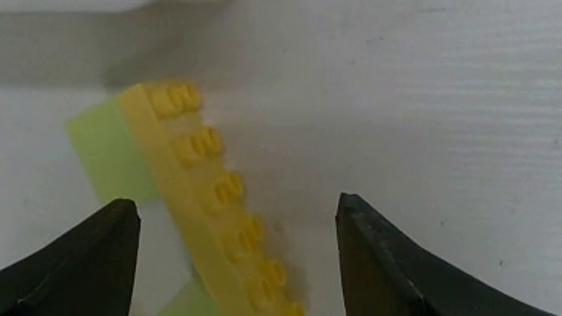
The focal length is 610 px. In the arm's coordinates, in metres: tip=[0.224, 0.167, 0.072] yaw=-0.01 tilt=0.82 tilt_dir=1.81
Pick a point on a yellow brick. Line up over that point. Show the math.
Yellow brick: at (201, 191)
Where the gripper would land: (283, 175)
Offset right in the image ≈ -0.018 m
Offset up in the image ≈ 0.000 m
Image right, in the arm's axes = (cos(yaw), sin(yaw)) = (cos(-0.01), sin(-0.01)) = (1.000, -0.010)
Image up, in the arm's axes = (-sin(yaw), cos(yaw)) = (0.010, 1.000)
Move = offset right * image right + offset up * image up = -0.018 * (1.000, -0.010) + 0.000 * (0.010, 1.000) = (-0.018, 0.000) m
Target = tip + move = (0.224, 0.167) + (-0.018, 0.000) = (0.206, 0.167) m
Distance to move = sqrt((-0.018)^2 + 0.000^2) = 0.018 m
Lined up to begin with (within 0.02 m)? 0.018 < 0.02, so yes
